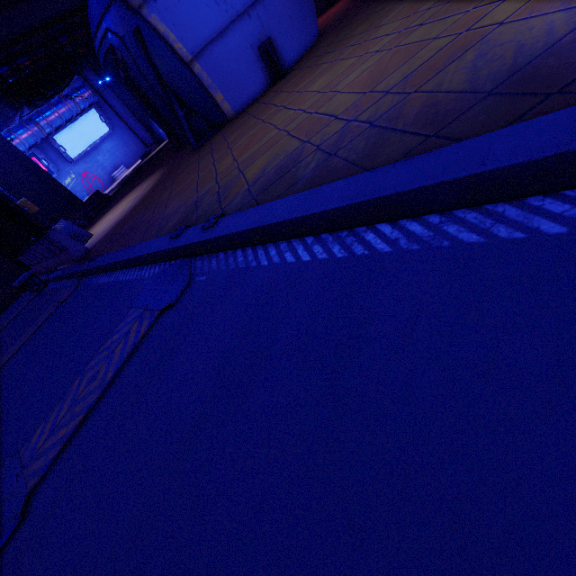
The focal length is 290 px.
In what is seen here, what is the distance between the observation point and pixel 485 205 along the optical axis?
1500 mm

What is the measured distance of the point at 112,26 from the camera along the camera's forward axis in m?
7.85

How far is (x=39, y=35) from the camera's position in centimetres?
1881

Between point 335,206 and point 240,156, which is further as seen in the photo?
point 240,156

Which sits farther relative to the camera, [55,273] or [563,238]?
[55,273]

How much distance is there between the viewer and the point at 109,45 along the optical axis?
8219 millimetres

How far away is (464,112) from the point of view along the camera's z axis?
1.95 meters

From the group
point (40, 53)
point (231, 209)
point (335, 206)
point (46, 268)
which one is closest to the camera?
point (335, 206)

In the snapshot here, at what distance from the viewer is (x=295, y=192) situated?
2711 mm

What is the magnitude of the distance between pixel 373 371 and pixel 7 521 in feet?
9.45

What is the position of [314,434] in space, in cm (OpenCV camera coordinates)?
(11, 63, 125)

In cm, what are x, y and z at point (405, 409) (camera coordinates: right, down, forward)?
(45, 47, 110)

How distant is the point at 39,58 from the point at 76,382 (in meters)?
27.7

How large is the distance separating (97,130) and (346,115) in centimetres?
4474

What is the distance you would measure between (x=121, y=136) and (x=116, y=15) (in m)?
38.3

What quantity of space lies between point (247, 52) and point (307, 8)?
8.93 ft

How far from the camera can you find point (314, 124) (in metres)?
3.73

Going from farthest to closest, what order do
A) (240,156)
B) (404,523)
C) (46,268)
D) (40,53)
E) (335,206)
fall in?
(40,53), (46,268), (240,156), (335,206), (404,523)

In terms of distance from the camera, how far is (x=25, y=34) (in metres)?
18.3

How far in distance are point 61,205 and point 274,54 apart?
15935mm

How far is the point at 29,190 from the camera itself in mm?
16047

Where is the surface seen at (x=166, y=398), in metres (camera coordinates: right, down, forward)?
(-0.85, 0.77, 2.01)

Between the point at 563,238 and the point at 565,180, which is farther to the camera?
the point at 565,180
